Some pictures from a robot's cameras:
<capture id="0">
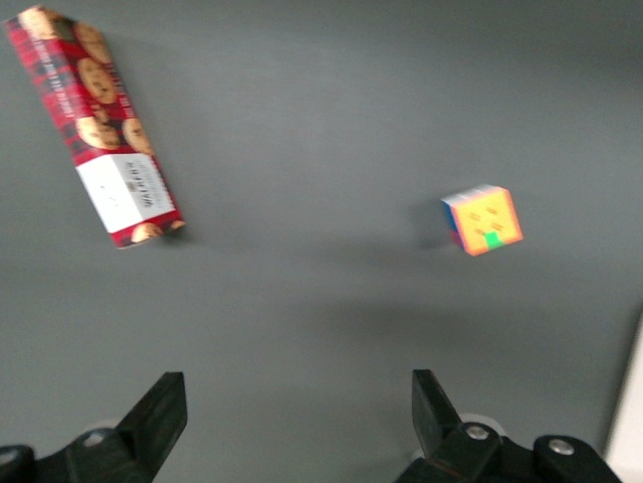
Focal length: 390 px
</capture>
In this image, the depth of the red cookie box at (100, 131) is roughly 0.36 m.
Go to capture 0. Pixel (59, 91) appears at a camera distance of 0.34 m.
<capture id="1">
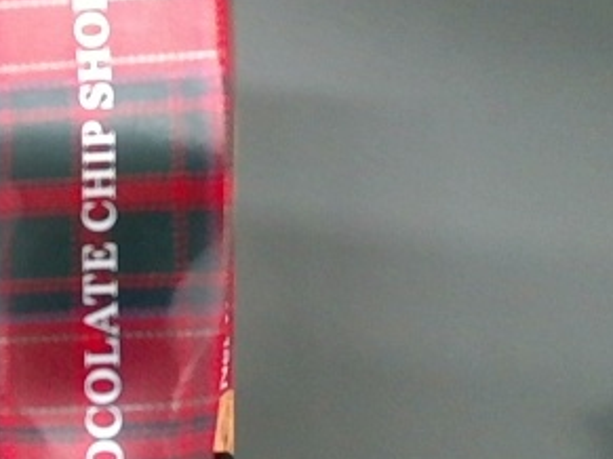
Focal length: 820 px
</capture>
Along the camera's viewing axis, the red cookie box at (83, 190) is 0.09 m out.
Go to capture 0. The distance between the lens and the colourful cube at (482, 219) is 0.40 m.
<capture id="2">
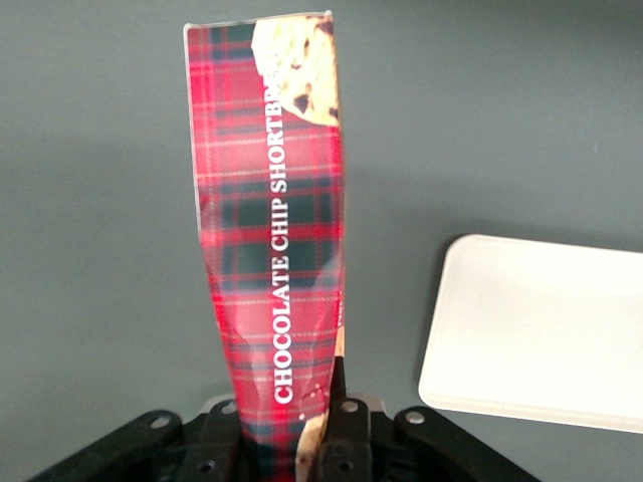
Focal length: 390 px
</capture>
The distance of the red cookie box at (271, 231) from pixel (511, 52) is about 0.46 m.
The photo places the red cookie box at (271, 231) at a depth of 0.09 m.
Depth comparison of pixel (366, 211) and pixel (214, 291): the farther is pixel (366, 211).
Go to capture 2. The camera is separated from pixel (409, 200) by 0.49 m.
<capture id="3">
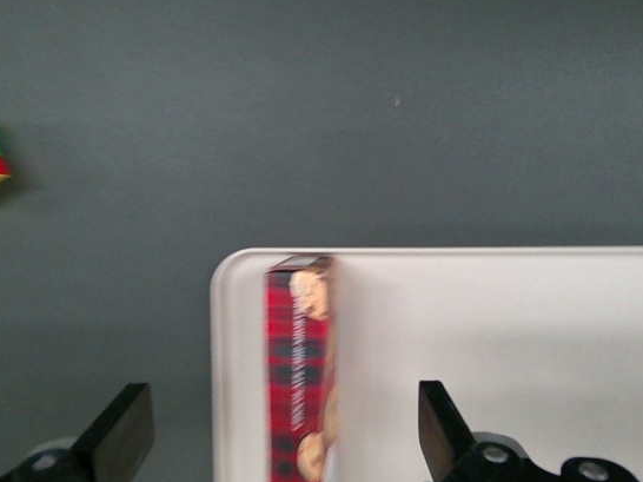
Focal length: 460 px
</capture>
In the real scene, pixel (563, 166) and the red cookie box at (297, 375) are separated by 0.25 m, point to point.
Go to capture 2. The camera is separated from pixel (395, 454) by 0.10 m.
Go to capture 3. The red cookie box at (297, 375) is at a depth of 0.28 m.
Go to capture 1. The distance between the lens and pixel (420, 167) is 0.39 m.
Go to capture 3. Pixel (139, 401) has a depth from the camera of 0.14 m.
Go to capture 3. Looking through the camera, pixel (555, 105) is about 0.35 m away.
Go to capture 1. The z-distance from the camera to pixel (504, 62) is 0.40 m.
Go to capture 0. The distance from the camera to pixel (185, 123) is 0.43 m.
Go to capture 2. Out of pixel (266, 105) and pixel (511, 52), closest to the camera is pixel (266, 105).
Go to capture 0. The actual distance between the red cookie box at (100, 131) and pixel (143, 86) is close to 0.09 m.
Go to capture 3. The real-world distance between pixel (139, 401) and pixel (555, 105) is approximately 0.35 m.
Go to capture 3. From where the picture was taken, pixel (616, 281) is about 0.35 m away.
